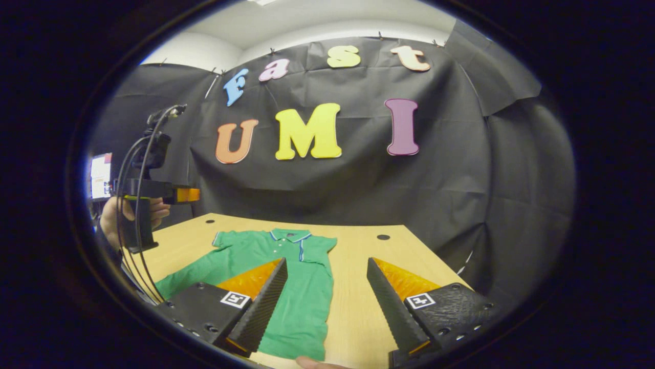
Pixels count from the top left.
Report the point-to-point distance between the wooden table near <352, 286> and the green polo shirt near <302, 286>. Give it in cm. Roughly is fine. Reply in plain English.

Going straight from the wooden table near <352, 286> to the green polo shirt near <302, 286> covers 12cm.

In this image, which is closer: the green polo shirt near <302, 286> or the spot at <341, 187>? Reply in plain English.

In this photo, of the green polo shirt near <302, 286> and the spot at <341, 187>, the one closer to the camera is the green polo shirt near <302, 286>.

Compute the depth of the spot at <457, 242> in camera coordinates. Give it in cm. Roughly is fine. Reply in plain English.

As far as I can tell, the spot at <457, 242> is 54cm from the camera.

